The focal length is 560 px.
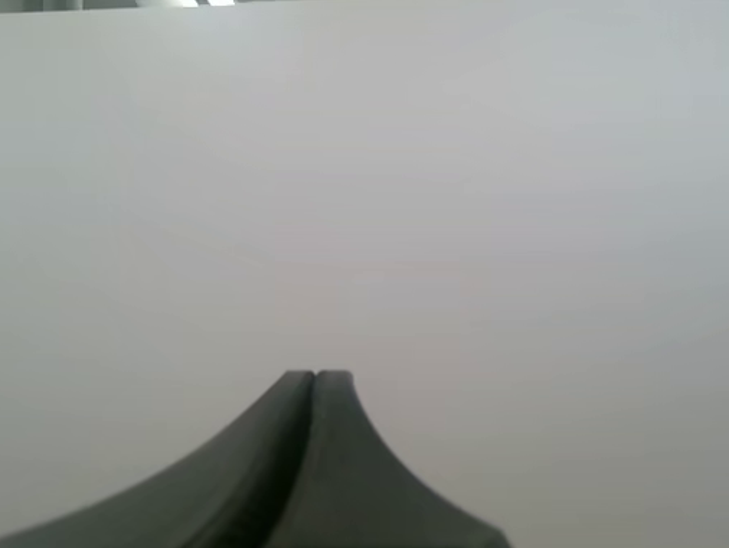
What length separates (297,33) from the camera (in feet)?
1.808

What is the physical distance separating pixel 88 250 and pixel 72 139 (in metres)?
0.119

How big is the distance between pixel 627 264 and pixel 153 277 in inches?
16.77

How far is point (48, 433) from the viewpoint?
0.517 metres

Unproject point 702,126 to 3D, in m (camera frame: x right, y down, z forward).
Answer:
(0.301, -0.132, 0.484)

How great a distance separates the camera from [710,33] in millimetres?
501

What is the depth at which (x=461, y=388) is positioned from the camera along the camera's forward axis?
0.479 metres

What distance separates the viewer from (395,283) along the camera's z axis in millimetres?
494

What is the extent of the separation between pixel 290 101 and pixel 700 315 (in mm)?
416

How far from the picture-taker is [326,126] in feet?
1.727

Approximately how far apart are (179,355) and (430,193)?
10.62 inches

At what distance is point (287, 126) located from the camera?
1.748 ft

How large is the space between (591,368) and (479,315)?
10.5 cm

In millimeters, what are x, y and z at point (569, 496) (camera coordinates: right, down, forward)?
(173, 188, 472)

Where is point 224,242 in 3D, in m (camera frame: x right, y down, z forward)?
(-0.130, -0.029, 0.521)

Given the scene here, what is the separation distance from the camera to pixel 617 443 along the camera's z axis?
47.0 cm

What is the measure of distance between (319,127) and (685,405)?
1.330ft

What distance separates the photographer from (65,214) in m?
0.547
